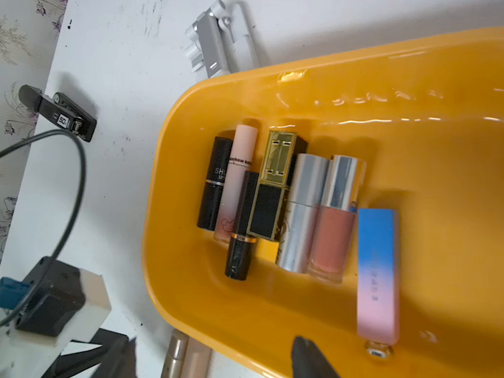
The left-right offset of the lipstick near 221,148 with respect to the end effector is 0.010 m to the right.
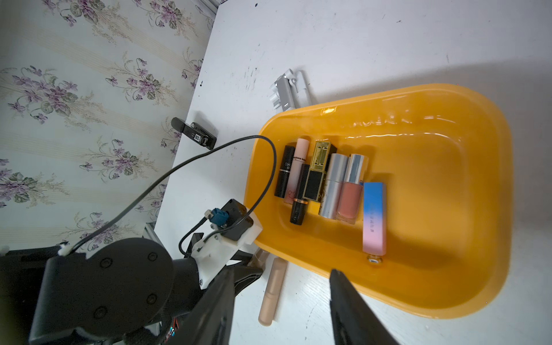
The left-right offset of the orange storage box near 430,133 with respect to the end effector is 0.155 m to the right.
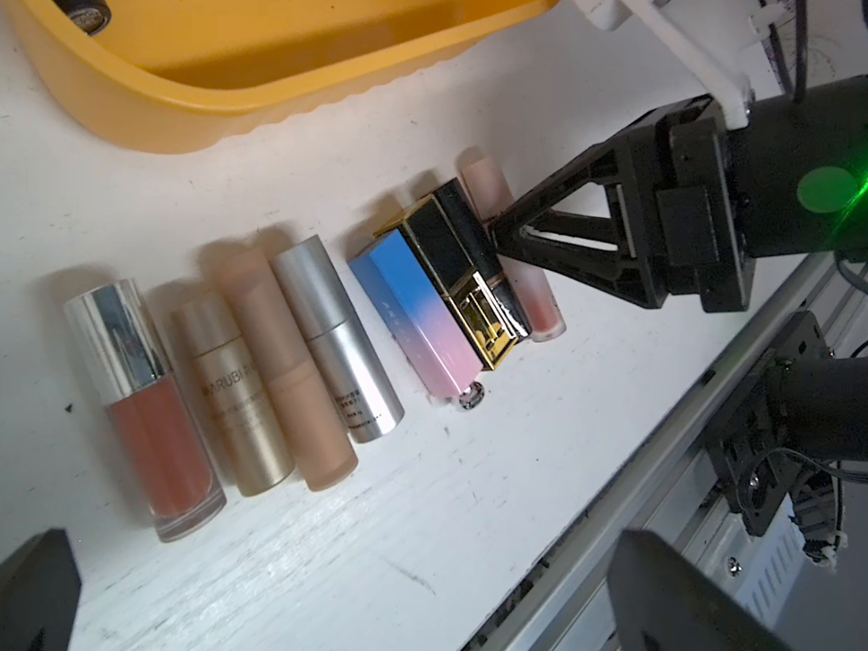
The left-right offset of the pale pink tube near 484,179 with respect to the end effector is 0.061 m to the right.
